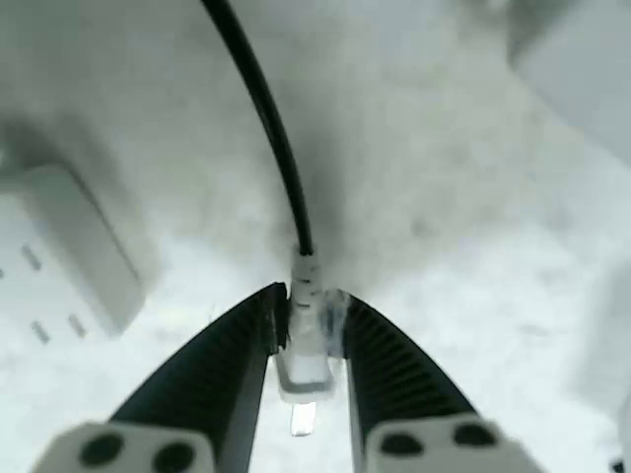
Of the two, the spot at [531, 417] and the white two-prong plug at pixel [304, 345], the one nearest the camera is the white two-prong plug at pixel [304, 345].
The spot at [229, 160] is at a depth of twelve centimetres.
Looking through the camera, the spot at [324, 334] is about twelve centimetres away.
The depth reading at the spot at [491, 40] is ten centimetres.
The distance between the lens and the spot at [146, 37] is eleven centimetres.
